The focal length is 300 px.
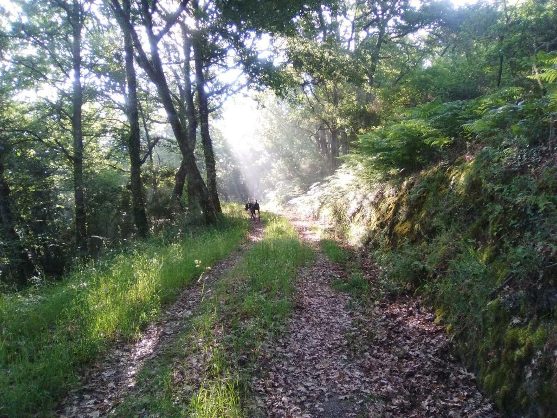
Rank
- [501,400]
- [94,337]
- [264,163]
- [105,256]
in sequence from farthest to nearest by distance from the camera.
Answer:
[264,163] > [105,256] > [94,337] > [501,400]

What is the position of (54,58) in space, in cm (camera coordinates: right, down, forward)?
(-996, -670, 1329)

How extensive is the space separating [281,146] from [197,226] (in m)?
30.8

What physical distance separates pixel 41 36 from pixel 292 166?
3136 cm

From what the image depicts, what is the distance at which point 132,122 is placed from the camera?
11500mm

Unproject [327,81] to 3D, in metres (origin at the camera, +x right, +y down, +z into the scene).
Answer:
(3.14, -8.07, 19.00)

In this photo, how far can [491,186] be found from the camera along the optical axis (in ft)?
16.8

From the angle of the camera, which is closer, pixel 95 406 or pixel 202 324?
pixel 95 406

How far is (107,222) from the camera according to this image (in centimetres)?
1509

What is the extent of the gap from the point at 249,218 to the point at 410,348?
12.9m

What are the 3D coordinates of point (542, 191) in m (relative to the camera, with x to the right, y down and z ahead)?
(3.67, -0.25, 4.15)

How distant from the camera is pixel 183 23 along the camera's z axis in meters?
13.9

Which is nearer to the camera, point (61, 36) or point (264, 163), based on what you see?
point (61, 36)

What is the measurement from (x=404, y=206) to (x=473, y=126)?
2431mm

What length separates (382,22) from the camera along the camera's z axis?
62.0 ft

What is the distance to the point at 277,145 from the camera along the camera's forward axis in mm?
41812

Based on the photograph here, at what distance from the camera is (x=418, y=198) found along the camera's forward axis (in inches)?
294

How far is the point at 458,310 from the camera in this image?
435 centimetres

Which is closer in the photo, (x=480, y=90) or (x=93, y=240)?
(x=480, y=90)

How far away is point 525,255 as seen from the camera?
12.0 ft

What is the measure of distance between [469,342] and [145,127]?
2077 cm

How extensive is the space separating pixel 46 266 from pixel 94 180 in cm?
438

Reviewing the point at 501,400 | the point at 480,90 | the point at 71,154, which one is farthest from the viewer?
the point at 71,154
